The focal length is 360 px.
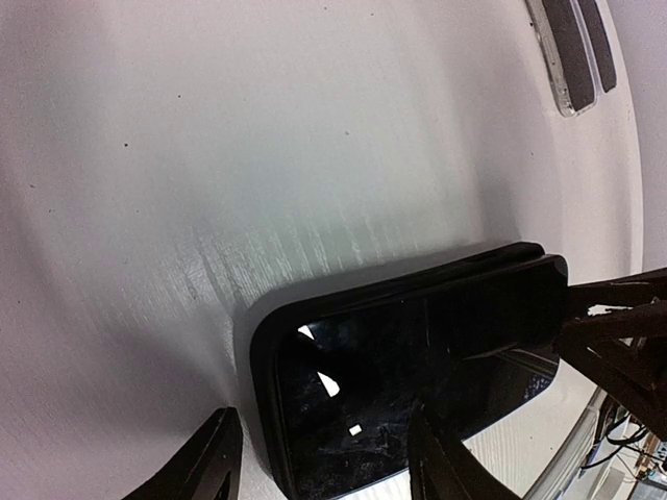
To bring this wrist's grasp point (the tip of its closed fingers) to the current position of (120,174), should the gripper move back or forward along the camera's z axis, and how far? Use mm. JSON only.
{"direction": "back", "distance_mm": 18}

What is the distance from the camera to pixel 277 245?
0.323 ft

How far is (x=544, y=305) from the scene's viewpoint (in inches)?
5.46

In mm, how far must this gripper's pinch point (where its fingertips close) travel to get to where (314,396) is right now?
11

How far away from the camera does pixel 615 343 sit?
4.36 inches

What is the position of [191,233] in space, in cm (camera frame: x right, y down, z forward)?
(-3.4, -0.3, 8.6)

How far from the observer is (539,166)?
17.0cm

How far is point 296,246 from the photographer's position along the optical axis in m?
0.101

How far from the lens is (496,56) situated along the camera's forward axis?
0.474 ft

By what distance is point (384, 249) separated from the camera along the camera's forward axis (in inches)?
4.63

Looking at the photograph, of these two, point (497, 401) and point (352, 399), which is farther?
point (497, 401)

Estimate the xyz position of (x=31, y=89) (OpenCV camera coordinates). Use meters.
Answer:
(-0.071, -0.038, 0.060)

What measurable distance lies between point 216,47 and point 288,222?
53 mm

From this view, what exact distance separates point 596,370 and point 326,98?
0.156 metres

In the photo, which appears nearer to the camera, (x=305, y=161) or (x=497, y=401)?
(x=305, y=161)

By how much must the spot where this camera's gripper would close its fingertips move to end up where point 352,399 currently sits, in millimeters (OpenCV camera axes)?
(9, -7, 5)

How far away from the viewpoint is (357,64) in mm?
106

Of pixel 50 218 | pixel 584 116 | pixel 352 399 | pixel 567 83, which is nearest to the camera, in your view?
pixel 50 218

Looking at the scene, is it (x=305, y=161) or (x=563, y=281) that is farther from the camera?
(x=563, y=281)

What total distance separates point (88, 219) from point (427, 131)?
113 mm

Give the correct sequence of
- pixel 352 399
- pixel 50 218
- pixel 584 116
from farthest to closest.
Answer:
1. pixel 584 116
2. pixel 352 399
3. pixel 50 218

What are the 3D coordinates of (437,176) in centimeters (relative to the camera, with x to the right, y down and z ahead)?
(4.3, -2.5, 12.7)

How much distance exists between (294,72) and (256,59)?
0.039ft

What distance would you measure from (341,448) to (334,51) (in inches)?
4.91

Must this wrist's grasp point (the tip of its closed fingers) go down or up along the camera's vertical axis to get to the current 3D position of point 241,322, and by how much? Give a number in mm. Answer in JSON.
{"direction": "up", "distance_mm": 31}

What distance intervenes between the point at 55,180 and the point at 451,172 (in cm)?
13.1

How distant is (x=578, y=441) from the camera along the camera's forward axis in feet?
0.964
